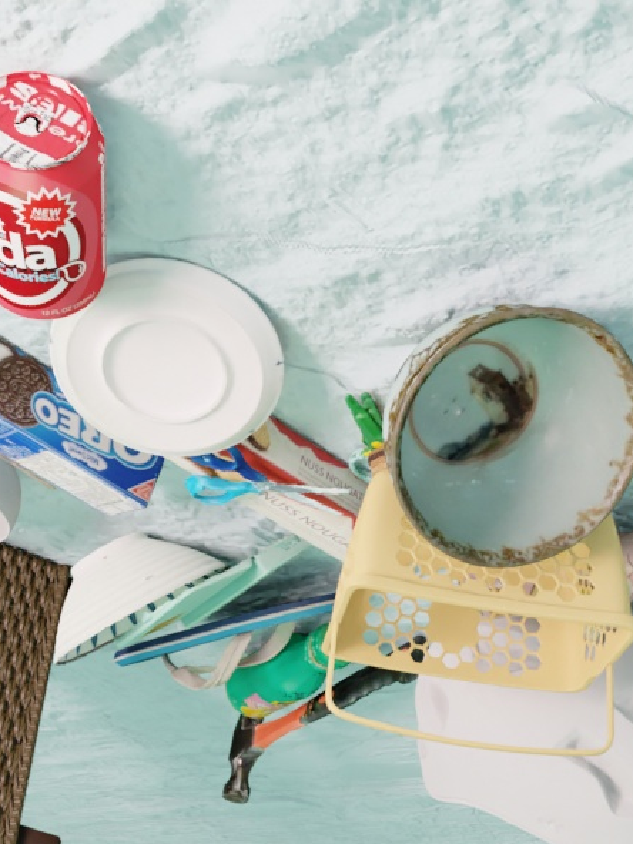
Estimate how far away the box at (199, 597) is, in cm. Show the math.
Edges: (122, 645), (298, 539)
True size across the line of sight ≈ 17.9 cm
Apparent size = √((298 - 122)² + (645 - 539)²) = 205 px
Focal length ≈ 1310 px
Distance from the camera = focal length · true size / apparent size = 1310 · 17.9 / 205 = 114.4 cm
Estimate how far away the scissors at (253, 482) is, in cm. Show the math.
Edges: (184, 487), (358, 492)
True size across the line of sight ≈ 12.5 cm
Apparent size = √((358 - 184)² + (492 - 487)²) = 174 px
Distance from the camera = focal length · true size / apparent size = 1310 · 12.5 / 174 = 94.1 cm
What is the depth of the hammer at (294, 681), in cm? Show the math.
Edges: (226, 800), (402, 673)
True size across the line of sight ≈ 22.8 cm
Apparent size = √((402 - 226)² + (800 - 673)²) = 217 px
Distance from the camera = focal length · true size / apparent size = 1310 · 22.8 / 217 = 137.6 cm
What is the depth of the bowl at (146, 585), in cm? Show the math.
Edges: (53, 663), (213, 556)
True size across the line of sight ≈ 17.3 cm
Apparent size = √((213 - 53)² + (663 - 556)²) = 192 px
Distance from the camera = focal length · true size / apparent size = 1310 · 17.3 / 192 = 118.0 cm
